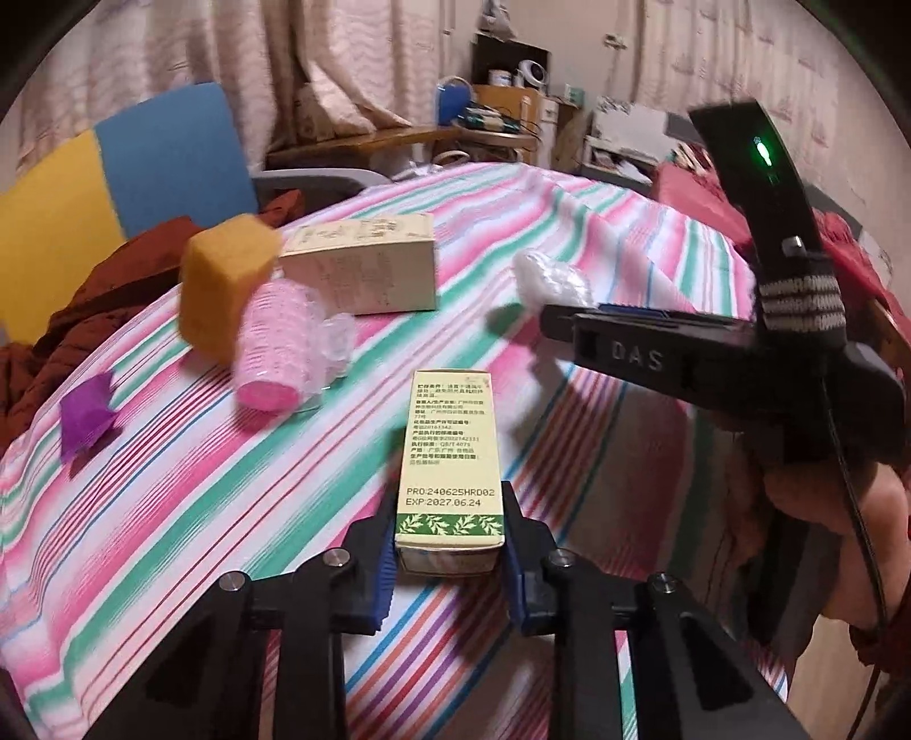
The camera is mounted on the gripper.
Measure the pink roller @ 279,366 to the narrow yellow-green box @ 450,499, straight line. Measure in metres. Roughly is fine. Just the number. 0.10
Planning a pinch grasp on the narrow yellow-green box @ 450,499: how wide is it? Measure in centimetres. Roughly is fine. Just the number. 3
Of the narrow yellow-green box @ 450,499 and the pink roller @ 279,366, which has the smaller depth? narrow yellow-green box
